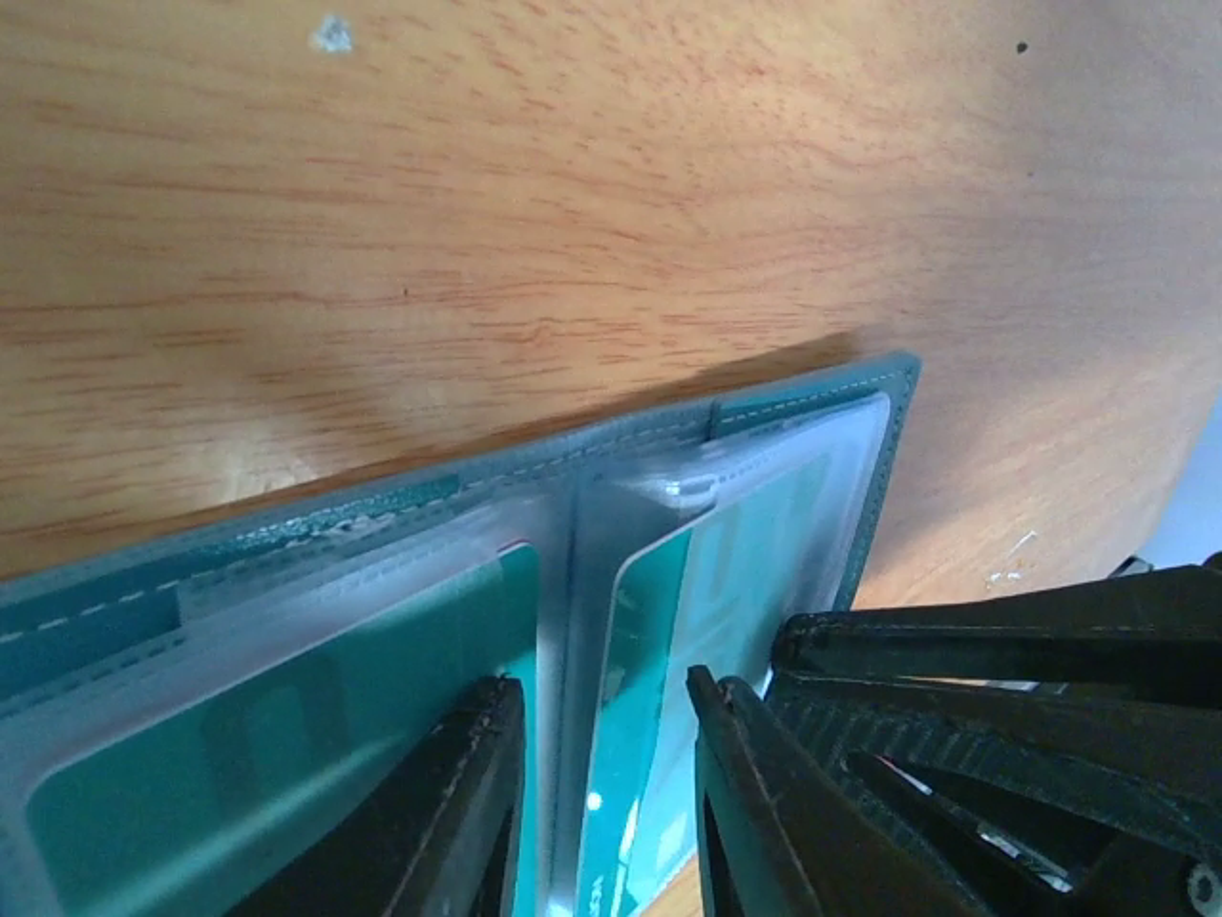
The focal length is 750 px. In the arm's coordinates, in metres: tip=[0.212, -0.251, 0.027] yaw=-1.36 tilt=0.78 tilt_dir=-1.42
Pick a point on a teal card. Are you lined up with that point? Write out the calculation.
Teal card: at (176, 820)
Spot straight below the gripper: (575, 689)
Gap right in the image ≈ -0.046 m
Gap up in the image ≈ 0.016 m (as if seen from straight overhead; perspective puts the point's pixel below the landing spot)
Image right, in the arm's axes = (cos(yaw), sin(yaw)) = (cos(-1.36), sin(-1.36)) = (0.209, -0.978)
Image up, in the arm's axes = (-sin(yaw), cos(yaw)) = (0.978, 0.209)
Move = gap right · image right + gap up · image up = -0.046 · (0.209, -0.978) + 0.016 · (0.978, 0.209) = (0.006, 0.048) m
Goal = tip + move = (0.212, -0.251) + (0.006, 0.048) = (0.218, -0.203) m
Distance to move = √(0.006² + 0.048²) = 0.048 m
Lined up (within 0.02 m)? 0.048 ≥ 0.02, so no
